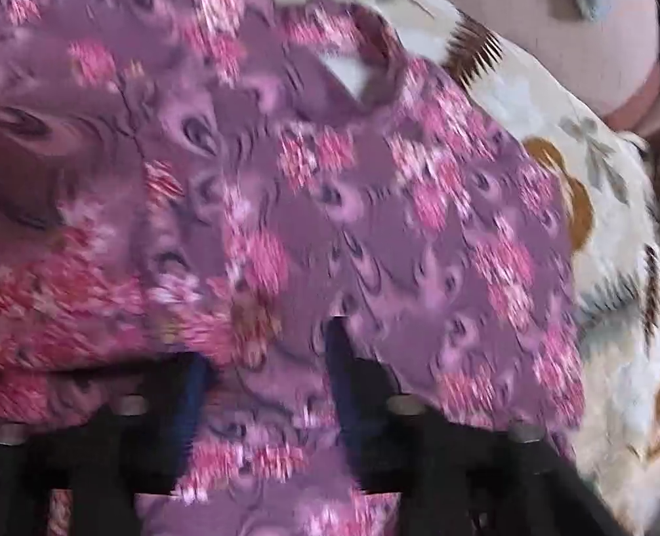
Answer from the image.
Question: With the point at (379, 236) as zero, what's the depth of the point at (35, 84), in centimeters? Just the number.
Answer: -6.7

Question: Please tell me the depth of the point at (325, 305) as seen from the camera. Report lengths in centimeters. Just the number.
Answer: 15.4

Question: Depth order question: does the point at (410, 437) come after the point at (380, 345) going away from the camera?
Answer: Nope

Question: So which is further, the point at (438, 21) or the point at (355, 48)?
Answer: point at (438, 21)

